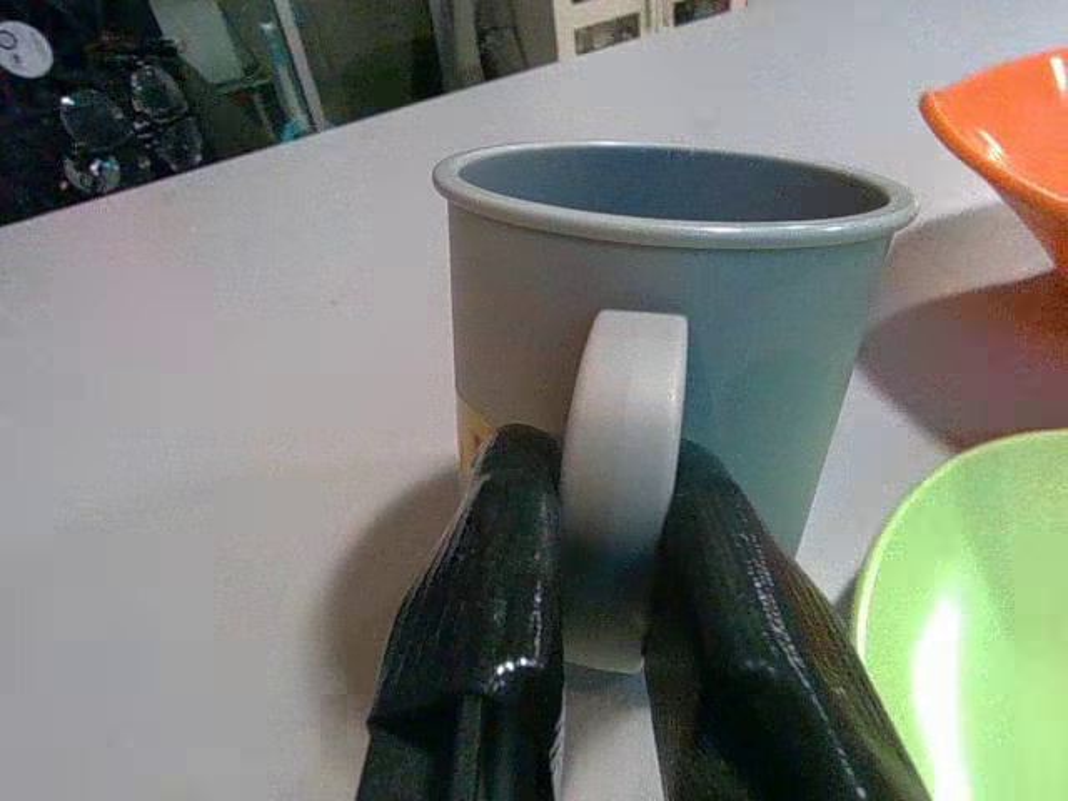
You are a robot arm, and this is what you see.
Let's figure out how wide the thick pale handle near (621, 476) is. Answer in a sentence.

It measures about 0.5 in.

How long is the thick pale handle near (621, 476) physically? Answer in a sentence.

That's around 1.8 in.

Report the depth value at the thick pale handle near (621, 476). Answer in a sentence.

The depth is 2.8 in.

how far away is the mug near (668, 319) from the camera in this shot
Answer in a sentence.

Its depth is about 3.5 in.

